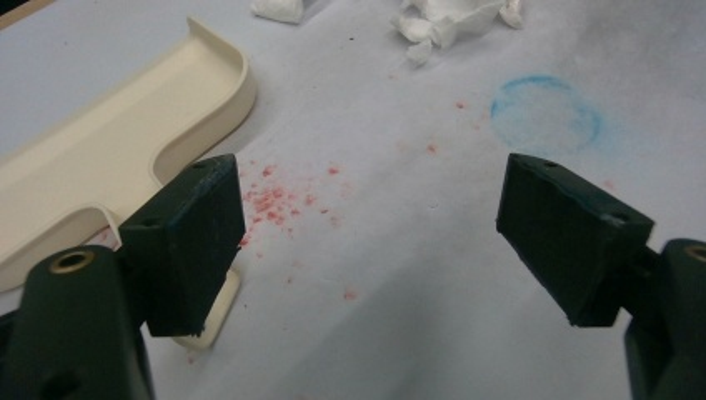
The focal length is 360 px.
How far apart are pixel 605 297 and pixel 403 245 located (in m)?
0.074

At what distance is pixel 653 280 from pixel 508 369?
0.060m

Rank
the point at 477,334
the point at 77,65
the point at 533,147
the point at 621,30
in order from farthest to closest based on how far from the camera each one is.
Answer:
the point at 77,65
the point at 621,30
the point at 533,147
the point at 477,334

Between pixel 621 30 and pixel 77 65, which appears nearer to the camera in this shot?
pixel 621 30

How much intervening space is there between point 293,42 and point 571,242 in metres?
0.199

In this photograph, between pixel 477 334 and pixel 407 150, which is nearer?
pixel 477 334

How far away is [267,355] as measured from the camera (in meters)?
0.128

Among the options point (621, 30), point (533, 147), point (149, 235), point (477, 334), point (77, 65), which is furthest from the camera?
point (77, 65)

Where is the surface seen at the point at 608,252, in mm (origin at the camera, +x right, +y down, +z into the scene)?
(50, 10, 71)

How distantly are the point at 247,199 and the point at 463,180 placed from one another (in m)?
0.096

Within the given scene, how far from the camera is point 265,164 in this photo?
17.5cm

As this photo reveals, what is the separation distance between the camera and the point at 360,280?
0.137 meters

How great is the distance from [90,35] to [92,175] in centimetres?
15.4

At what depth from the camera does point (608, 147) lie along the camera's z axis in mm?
149

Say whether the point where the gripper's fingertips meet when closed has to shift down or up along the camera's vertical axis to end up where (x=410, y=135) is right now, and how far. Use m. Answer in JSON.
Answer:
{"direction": "up", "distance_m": 0.025}

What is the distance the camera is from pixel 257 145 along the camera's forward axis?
0.182 metres

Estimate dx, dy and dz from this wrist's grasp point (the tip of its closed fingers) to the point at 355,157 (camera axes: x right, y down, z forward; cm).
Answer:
(-0.4, -1.5, 6.0)

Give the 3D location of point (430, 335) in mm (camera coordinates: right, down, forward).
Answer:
(26, 46, 122)

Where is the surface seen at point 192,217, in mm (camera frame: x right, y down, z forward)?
(-34, 4, 77)

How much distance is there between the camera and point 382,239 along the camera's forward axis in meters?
0.144

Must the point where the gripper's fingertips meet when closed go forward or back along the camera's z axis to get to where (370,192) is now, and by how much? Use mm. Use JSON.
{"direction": "forward", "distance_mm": 49}

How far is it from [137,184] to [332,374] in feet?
0.445

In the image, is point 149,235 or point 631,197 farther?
point 631,197

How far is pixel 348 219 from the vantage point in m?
0.151

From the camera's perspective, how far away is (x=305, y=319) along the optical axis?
0.132 m

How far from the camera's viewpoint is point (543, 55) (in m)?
0.182

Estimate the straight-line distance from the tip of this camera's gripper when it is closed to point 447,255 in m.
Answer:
0.049
